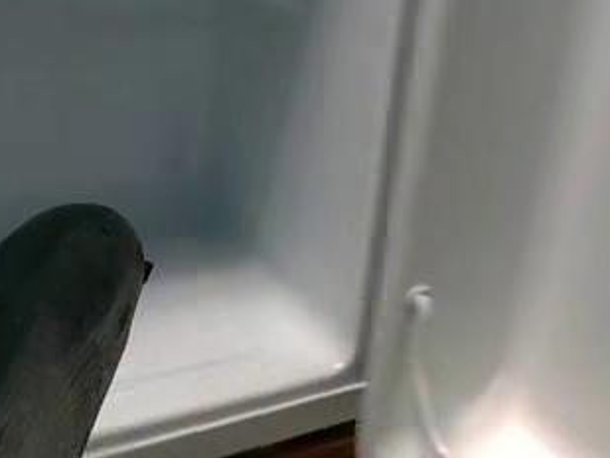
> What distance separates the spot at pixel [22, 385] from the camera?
6.8 centimeters.
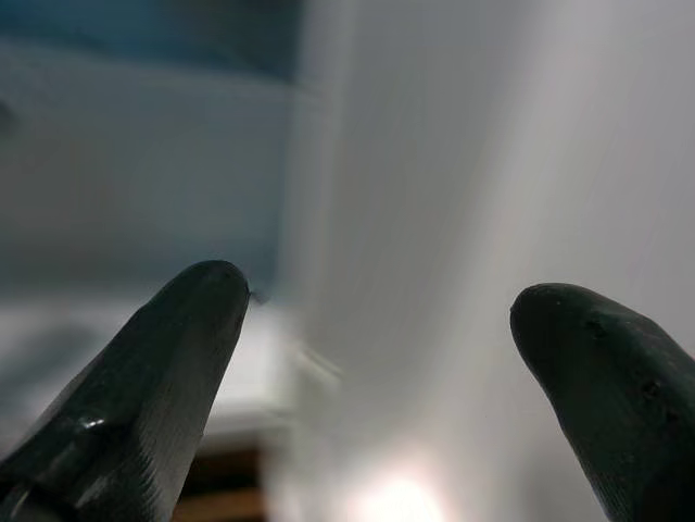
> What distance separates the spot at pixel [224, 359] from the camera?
8.9 centimeters.
